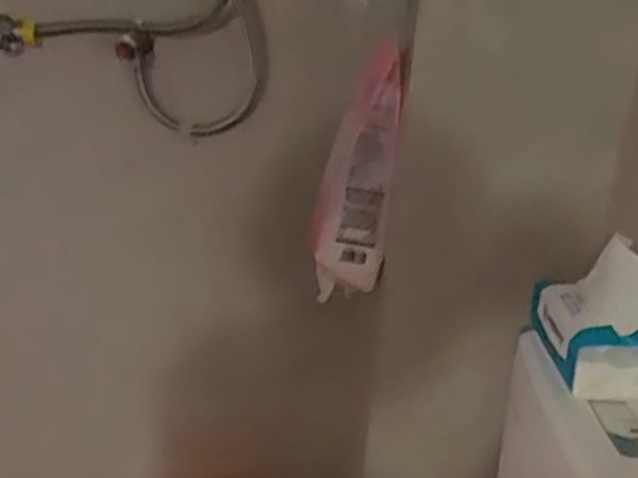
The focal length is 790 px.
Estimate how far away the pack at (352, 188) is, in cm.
96.9
